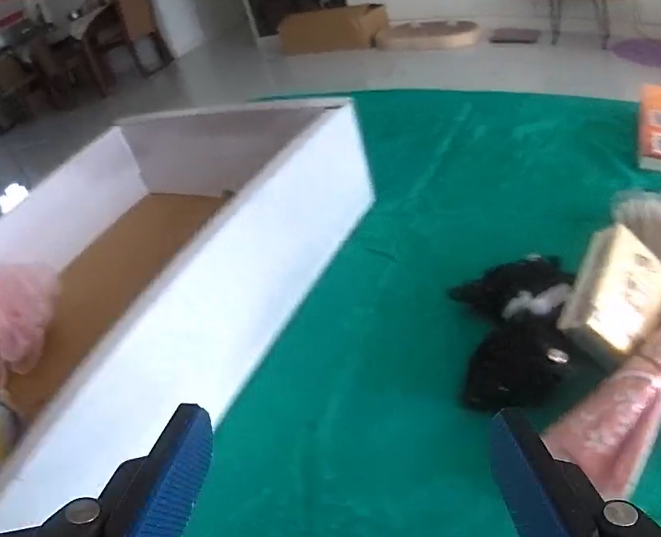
checking depth order, point (383,395) or the gold pack nearer the camera? Return JSON.
Answer:
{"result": "gold pack"}
what depth is point (457,354) at
[feet] Roughly is fine. Return JSON.
Answer:
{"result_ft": 1}
Where in the image can you see any box? Return JSON.
Answer:
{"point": [208, 299]}
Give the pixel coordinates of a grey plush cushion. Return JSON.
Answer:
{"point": null}
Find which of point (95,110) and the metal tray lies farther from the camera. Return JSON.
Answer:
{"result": null}
